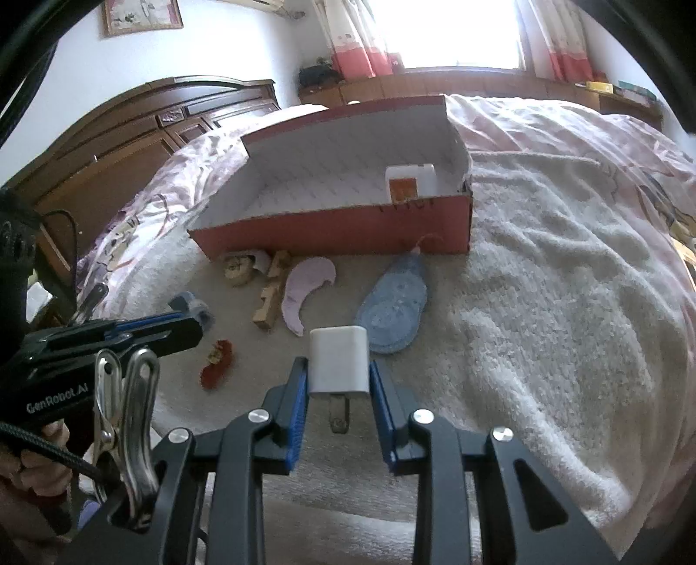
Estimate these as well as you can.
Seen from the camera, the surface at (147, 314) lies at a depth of 25.7 centimeters.
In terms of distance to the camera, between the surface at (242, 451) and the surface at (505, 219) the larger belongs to the surface at (505, 219).
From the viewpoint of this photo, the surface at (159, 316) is 14.2 centimeters away.
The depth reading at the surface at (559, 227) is 16.6 centimeters.
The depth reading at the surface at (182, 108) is 95.9 centimeters.
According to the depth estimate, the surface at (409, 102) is 22.5 centimeters from the camera.
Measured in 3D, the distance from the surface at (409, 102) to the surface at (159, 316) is 30.6 centimeters.
